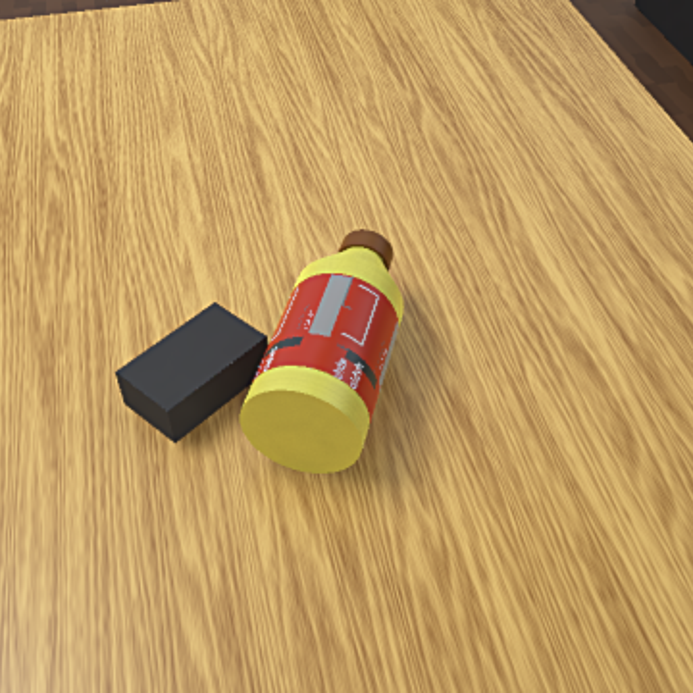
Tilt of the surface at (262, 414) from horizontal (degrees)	90 degrees
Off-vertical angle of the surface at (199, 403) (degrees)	1 degree
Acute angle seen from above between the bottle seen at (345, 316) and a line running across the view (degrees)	76 degrees
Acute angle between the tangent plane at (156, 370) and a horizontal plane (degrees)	0 degrees
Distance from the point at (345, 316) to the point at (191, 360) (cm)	8.5 centimeters
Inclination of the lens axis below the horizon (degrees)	46 degrees
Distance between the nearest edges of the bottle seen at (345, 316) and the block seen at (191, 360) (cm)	0.7 centimeters
